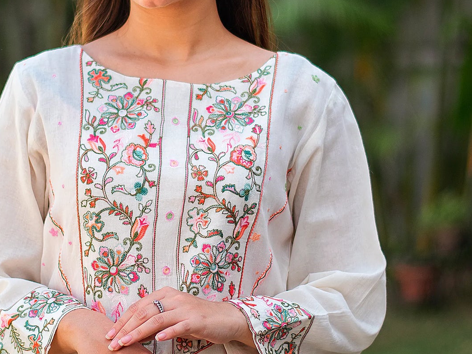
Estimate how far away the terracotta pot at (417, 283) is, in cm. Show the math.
Opposite edges: (414, 264), (414, 303)
Real size ≈ 21.1 cm
Apparent size = 303 - 264 = 39 px
Focal length ≈ 980 px
Depth = focal length · real size / apparent size = 980 · 21.1 / 39 = 530.2 cm
